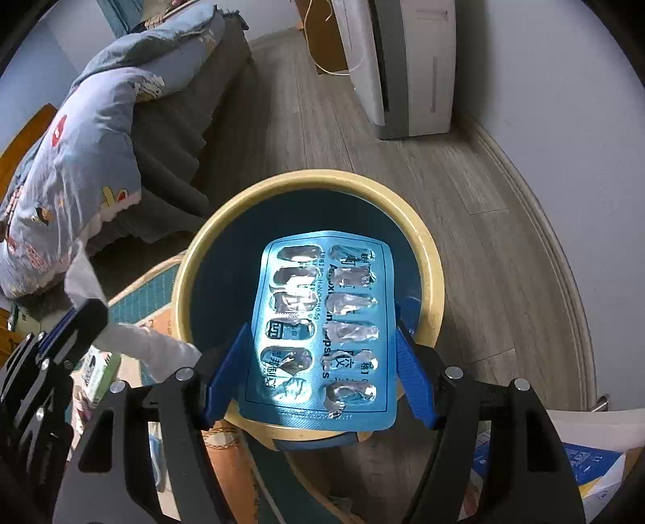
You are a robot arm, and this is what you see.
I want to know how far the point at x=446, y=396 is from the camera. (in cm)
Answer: about 6.5cm
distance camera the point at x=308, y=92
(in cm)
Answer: about 86.7cm
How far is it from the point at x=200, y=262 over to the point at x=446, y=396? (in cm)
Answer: about 26.0cm
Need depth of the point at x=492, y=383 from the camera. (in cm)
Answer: about 32.8cm
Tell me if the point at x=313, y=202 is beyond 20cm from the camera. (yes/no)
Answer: yes
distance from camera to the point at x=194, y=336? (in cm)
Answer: about 22.0cm
